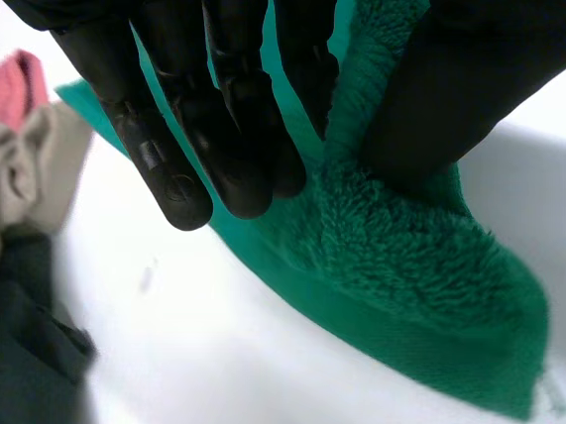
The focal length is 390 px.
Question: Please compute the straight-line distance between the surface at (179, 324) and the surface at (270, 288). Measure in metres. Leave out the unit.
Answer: 0.069

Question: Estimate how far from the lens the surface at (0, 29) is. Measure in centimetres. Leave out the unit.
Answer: 52.3

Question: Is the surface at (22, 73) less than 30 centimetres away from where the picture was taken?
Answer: No.

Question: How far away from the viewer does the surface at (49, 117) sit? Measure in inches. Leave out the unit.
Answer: 12.3

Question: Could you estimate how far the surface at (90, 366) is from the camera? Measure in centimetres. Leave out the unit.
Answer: 26.8

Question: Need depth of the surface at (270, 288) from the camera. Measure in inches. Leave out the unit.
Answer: 8.1

